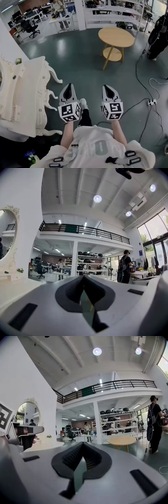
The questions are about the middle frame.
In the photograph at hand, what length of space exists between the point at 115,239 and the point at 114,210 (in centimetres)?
271.5

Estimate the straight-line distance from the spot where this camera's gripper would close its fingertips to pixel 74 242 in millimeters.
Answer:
2726

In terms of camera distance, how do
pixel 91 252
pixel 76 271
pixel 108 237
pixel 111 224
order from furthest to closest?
1. pixel 111 224
2. pixel 108 237
3. pixel 91 252
4. pixel 76 271

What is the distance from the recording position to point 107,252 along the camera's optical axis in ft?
14.979

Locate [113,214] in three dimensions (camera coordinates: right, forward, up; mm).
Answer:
(2705, 3542, 3461)

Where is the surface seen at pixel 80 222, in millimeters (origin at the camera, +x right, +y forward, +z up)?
(-332, 4509, 2907)

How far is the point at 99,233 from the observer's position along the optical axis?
10.768 feet

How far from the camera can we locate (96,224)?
15.115 feet

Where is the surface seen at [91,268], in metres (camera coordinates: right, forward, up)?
(1.005, 6.230, -2.069)

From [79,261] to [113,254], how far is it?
161.92 inches

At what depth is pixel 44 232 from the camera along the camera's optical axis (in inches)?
94.42

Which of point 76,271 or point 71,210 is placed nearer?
point 76,271

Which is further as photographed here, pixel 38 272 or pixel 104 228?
pixel 104 228

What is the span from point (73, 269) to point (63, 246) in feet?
7.454

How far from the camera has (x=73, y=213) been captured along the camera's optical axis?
324.4 centimetres

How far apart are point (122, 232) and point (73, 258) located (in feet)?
16.620

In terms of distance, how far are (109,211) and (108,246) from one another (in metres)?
3.241

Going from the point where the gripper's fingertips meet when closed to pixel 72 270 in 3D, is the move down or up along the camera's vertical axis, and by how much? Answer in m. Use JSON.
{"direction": "down", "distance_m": 0.831}

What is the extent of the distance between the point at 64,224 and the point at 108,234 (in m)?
3.187

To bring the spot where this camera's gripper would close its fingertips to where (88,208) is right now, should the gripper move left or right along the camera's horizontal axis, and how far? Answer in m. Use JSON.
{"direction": "right", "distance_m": 0.359}

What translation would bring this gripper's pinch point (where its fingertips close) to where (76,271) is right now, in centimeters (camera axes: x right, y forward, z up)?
(-38.6, 224.6, -94.3)

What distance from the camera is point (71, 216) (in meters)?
3.797

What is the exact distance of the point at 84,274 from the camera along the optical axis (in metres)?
3.563

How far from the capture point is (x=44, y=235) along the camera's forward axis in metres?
2.415

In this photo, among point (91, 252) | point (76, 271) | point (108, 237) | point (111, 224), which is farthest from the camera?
point (111, 224)

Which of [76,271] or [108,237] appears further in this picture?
[108,237]

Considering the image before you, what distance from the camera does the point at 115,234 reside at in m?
3.491
